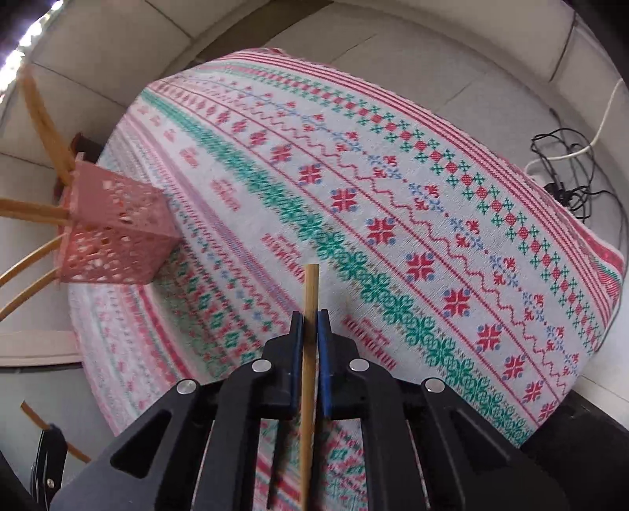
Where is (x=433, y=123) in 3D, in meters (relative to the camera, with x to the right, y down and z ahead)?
(0.077, -0.086, 0.121)

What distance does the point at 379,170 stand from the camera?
131 mm

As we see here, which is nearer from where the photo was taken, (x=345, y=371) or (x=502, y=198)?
(x=345, y=371)

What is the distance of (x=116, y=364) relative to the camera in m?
0.226

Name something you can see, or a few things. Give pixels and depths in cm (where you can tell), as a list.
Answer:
- power strip [538,179]
- basket [114,232]: 12.5 cm

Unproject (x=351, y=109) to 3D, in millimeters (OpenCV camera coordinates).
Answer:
(28, -103, 141)

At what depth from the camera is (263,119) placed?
0.168m

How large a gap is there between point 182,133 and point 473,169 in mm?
267

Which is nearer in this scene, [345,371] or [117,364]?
[345,371]

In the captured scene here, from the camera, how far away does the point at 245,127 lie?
0.174 metres

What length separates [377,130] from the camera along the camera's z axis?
0.437 feet

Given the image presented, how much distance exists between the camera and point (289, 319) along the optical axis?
0.144 m

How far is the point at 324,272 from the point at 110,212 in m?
0.152

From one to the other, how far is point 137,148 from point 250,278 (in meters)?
0.276

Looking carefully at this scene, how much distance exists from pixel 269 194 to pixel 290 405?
0.427 feet

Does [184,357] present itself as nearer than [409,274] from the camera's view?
No

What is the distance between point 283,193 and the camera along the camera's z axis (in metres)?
0.154

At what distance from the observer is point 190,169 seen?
0.192 m
